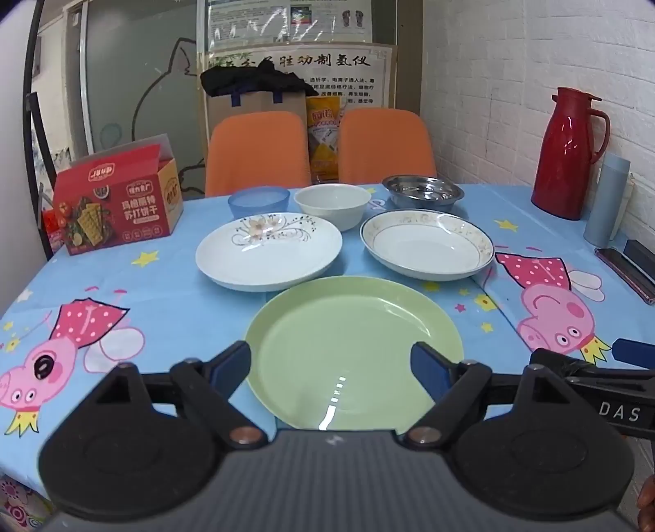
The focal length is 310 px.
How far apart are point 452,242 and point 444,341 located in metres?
0.205

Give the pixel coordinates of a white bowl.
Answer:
[333,205]

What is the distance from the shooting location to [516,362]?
0.237m

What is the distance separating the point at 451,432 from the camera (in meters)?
0.060

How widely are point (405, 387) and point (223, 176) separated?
0.959m

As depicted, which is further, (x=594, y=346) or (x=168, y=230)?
(x=168, y=230)

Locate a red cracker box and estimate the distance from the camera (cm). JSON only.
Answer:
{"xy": [119, 205], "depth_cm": 39.6}

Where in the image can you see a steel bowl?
(423, 192)

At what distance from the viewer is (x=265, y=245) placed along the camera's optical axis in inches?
16.16

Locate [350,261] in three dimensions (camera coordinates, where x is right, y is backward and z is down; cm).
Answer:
(1.5, -38.5, -1.3)

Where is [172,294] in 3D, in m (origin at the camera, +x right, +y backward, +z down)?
(-0.196, -0.321, 0.027)

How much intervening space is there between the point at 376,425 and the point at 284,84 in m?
1.283

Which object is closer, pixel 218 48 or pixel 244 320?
pixel 244 320

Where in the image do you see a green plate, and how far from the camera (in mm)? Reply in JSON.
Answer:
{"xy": [352, 348], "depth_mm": 262}

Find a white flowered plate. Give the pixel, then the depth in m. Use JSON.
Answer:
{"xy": [268, 252], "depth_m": 0.399}

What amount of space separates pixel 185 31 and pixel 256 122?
0.825 metres

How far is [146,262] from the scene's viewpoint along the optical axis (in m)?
0.383

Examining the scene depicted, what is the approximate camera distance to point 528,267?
0.366 metres

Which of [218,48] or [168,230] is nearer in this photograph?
[168,230]

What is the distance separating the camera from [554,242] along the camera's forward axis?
17.27 inches

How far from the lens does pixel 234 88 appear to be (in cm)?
105.3

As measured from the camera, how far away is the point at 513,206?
57.4 cm

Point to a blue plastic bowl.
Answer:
(259, 201)
